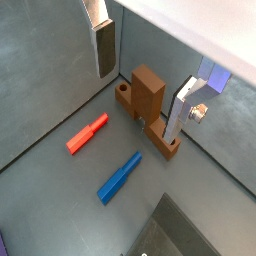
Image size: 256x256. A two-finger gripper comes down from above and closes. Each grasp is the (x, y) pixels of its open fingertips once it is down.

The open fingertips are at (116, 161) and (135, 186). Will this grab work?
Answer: Yes

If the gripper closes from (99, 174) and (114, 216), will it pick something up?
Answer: Yes

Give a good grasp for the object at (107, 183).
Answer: [[114, 168], [128, 188]]

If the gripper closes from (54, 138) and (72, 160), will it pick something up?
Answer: No

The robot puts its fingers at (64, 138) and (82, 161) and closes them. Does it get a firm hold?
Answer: Yes

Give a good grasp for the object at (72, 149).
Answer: [[78, 128], [95, 147]]

